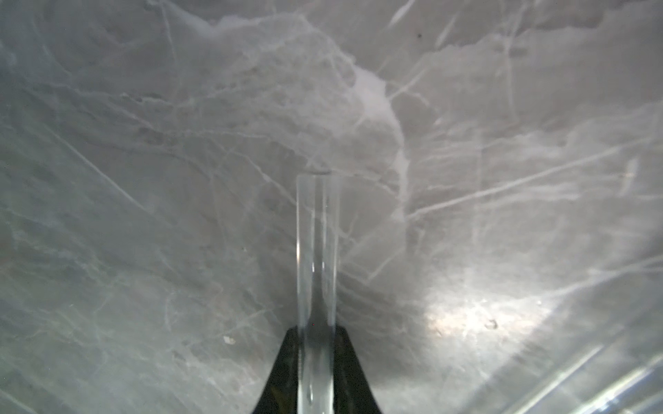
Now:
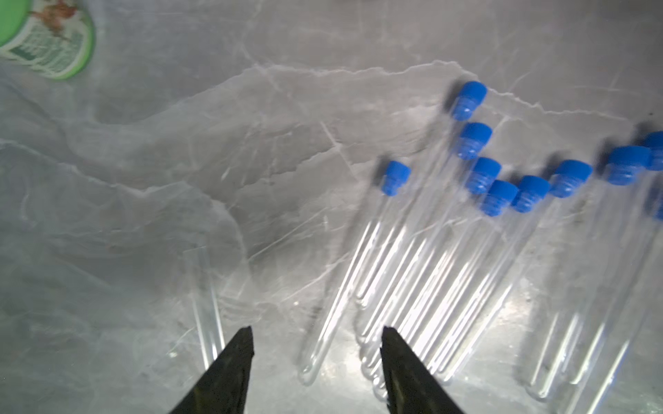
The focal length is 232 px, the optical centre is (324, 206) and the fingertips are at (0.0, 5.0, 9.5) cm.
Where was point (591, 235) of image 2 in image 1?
out of view
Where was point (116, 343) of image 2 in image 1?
[139, 295]
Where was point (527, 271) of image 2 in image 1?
out of view
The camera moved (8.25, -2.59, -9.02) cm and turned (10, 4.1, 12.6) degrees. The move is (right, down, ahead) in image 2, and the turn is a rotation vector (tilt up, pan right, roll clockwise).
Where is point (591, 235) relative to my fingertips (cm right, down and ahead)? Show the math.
In image 1: out of view, so can't triangulate
Depth ≈ 15.0 cm
Right of the camera ≈ 17.3 cm
Down from the camera ≈ 1.7 cm
From the fingertips = (right, down, depth) − fingertips = (17.3, 1.7, 15.0) − (0.0, 5.0, 9.5) = (17.3, -3.3, 5.5) cm
Between the fingers? no
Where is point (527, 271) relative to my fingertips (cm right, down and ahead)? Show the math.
In image 1: out of view, so can't triangulate
Depth ≈ 15.4 cm
Right of the camera ≈ 13.5 cm
Down from the camera ≈ 4.0 cm
From the fingertips = (right, down, depth) − fingertips = (13.5, 4.0, 15.4) − (0.0, 5.0, 9.5) = (13.5, -1.0, 5.9) cm
Between the fingers? no
